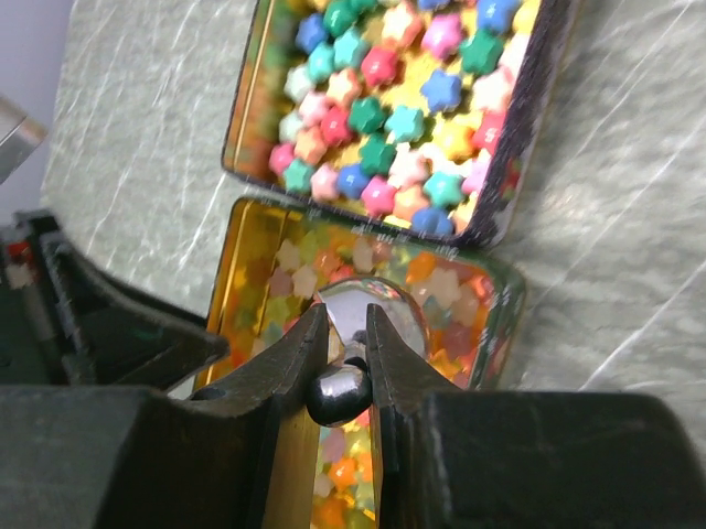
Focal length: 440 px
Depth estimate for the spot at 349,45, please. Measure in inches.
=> Approx. 10.4 inches
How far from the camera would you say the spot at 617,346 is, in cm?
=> Approx. 20.0 centimetres
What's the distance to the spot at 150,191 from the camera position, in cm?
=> Approx. 40.8 centimetres
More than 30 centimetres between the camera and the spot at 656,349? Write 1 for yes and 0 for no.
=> 0
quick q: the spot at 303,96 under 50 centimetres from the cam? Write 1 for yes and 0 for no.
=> 1
